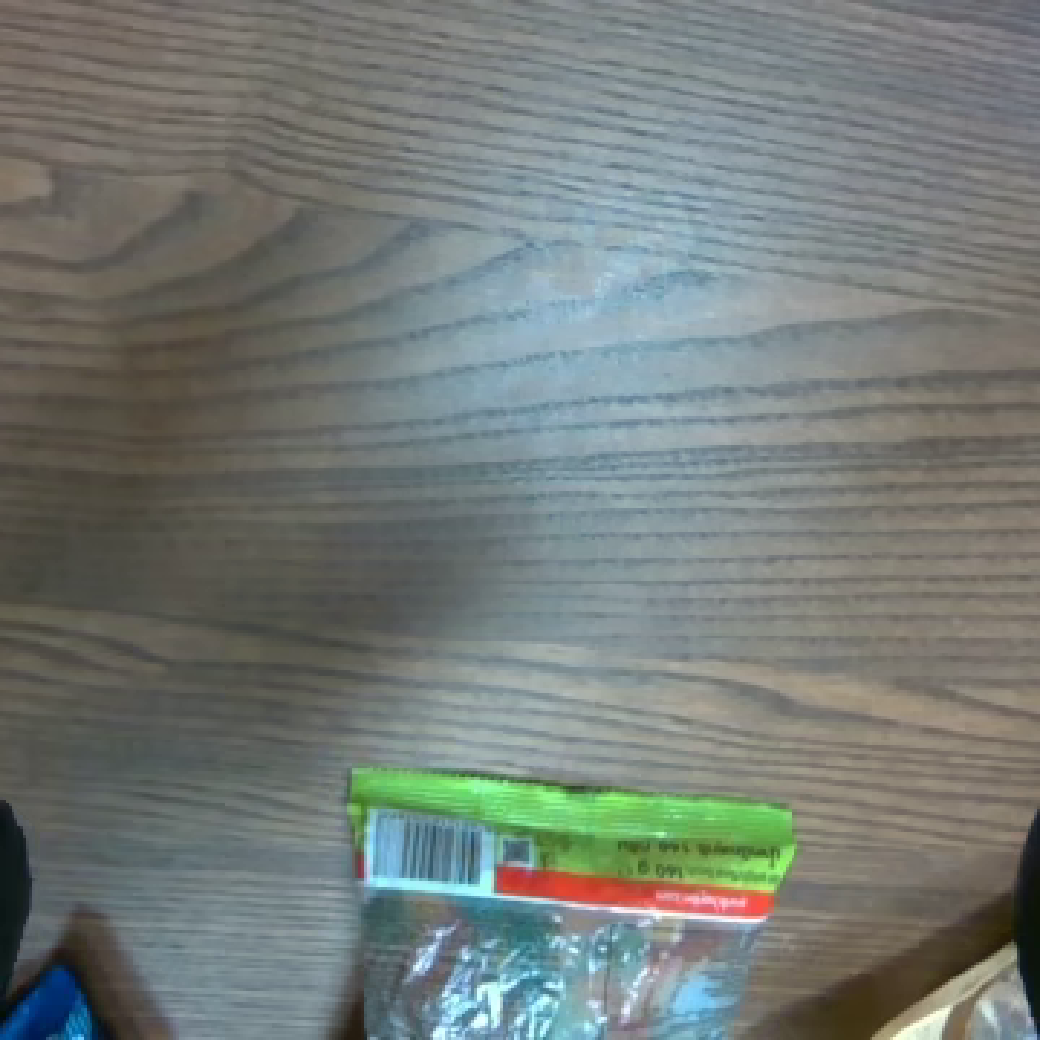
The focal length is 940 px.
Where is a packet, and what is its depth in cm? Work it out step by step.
Pixel: (564, 899)
Endpoints: (365, 904), (772, 904)
Size in the image = 772 - 365 = 407 px
Actual size ≈ 12.7 cm
Depth = focal length · actual size / size in the image = 940 · 12.7 / 407 = 29.3 cm
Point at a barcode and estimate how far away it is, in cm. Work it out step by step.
Pixel: (429, 850)
Endpoints: (366, 847), (493, 854)
Size in the image = √((493 - 366)² + (854 - 847)²) = 127 px
Actual size ≈ 3.7 cm
Depth = focal length · actual size / size in the image = 940 · 3.7 / 127 = 27.4 cm
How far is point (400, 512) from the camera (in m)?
0.278
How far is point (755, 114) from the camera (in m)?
0.272
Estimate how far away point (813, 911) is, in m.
0.317
